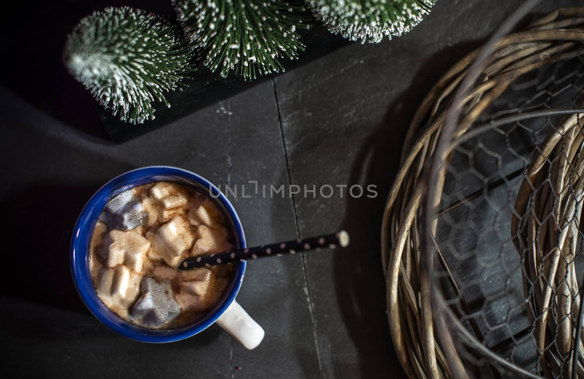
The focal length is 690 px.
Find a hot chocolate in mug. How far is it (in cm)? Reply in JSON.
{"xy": [214, 314], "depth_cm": 35.0}
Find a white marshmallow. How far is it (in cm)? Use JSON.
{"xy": [172, 240], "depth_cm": 36.1}
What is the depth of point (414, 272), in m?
0.378
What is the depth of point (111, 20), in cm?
33.1
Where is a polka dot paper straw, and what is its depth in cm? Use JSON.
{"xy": [268, 251], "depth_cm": 31.1}
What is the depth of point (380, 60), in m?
0.415
